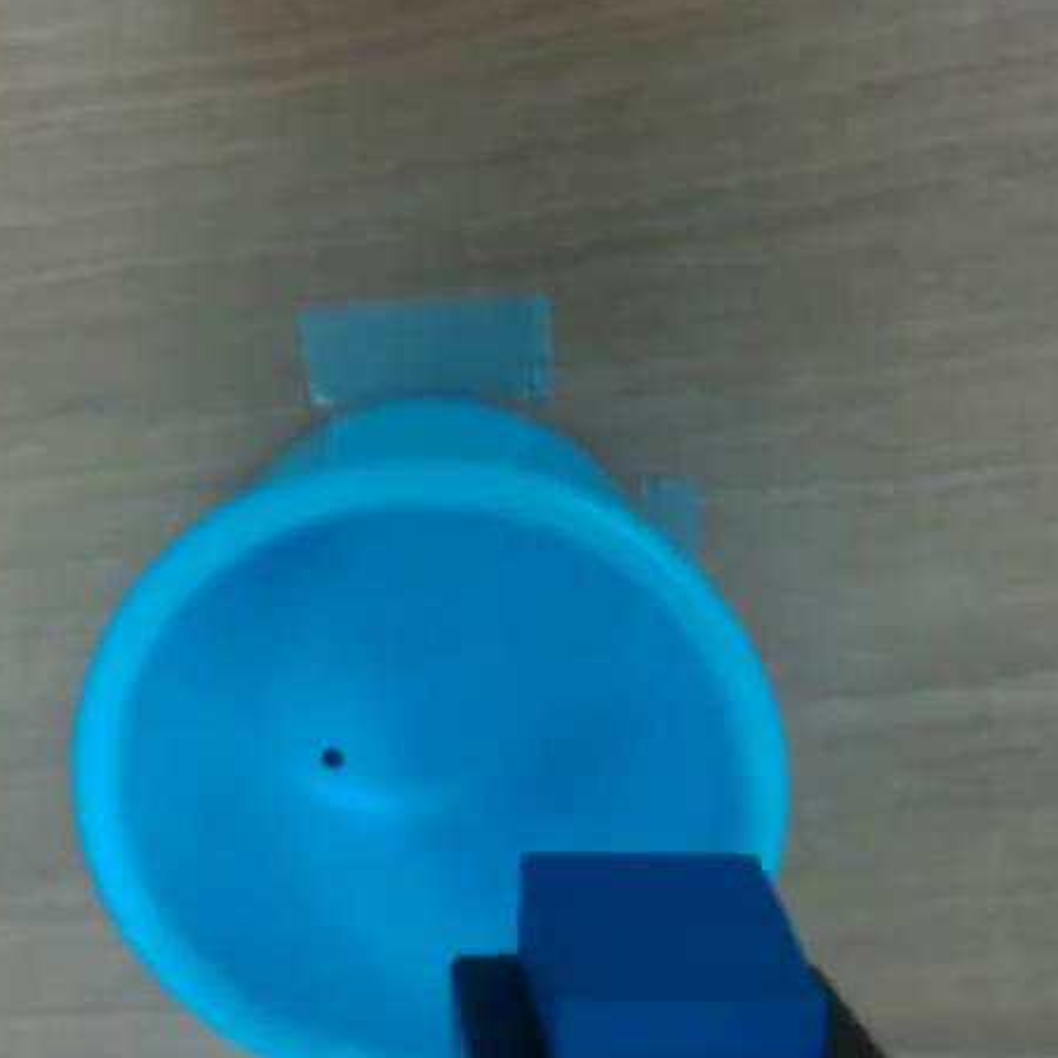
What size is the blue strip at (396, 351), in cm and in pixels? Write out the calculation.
Actual span ≈ 4.4 cm
Edge pixels: (305, 356), (552, 345)
Span in pixels = √((552 − 305)² + (356 − 345)²) = 247 px
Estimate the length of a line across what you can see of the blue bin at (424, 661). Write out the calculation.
Actual span ≈ 9.9 cm
Edge pixels: (130, 939), (678, 554)
Span in pixels = √((678 − 130)² + (939 − 554)²) = 670 px
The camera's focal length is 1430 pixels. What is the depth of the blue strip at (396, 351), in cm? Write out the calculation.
Distance from the camera = focal length × actual span / span in pixels = 1430 × 4.4 / 247 = 25.5 cm
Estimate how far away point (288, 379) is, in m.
0.260
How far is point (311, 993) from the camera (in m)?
0.233
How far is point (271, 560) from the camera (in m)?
0.253
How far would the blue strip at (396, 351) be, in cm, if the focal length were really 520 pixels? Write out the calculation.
Distance from the camera = focal length × actual span / span in pixels = 520 × 4.4 / 247 = 9.3 cm
